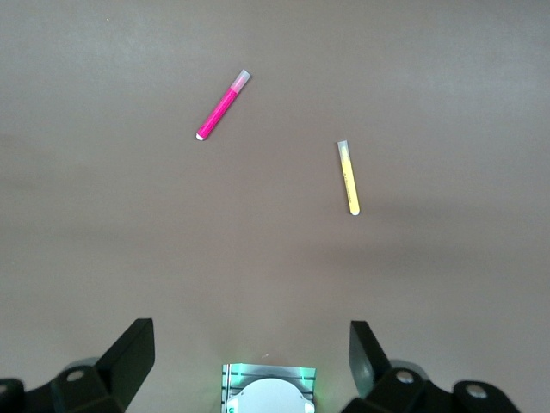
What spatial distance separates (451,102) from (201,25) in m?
0.423

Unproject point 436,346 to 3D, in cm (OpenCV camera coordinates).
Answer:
(33.6, 29.1, 68.3)

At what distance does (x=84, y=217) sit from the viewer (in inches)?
23.70

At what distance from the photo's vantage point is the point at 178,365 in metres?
0.693

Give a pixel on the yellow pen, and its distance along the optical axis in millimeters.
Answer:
[348,179], 575 millimeters

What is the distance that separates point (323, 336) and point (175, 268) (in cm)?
32.7

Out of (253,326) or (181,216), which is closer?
(181,216)

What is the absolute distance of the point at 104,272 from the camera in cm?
63.3

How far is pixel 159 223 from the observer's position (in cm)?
60.6

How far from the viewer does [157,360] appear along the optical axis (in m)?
0.690

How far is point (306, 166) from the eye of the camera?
57.8cm

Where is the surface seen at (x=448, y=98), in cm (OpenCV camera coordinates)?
(28.7, -17.9, 54.7)

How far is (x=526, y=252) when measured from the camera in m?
0.625

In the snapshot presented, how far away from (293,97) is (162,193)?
0.281 meters

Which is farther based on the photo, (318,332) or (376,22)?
(318,332)

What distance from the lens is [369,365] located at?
0.115m

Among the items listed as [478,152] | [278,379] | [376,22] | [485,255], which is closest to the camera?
[376,22]

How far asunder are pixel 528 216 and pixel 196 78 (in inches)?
25.12

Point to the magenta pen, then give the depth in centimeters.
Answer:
(224,105), 54.0 centimeters
